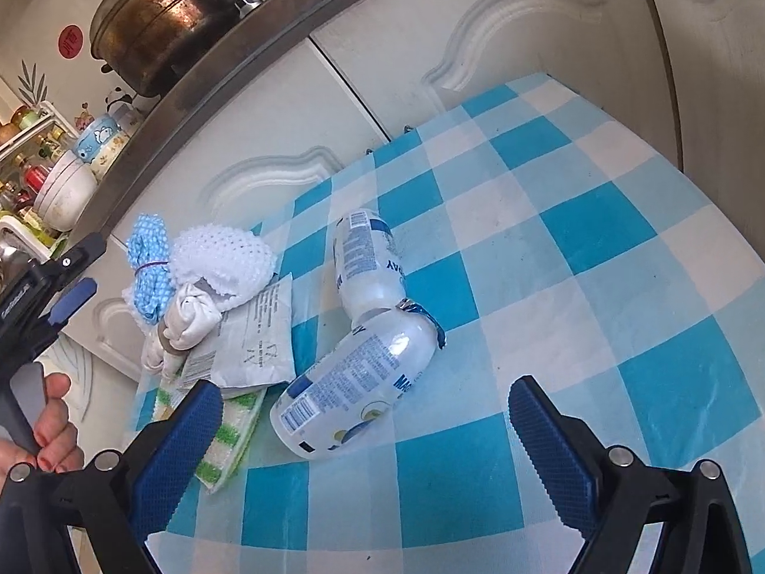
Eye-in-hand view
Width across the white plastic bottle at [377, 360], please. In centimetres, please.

roughly 4 cm

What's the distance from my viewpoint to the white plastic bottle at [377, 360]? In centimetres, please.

roughly 16 cm

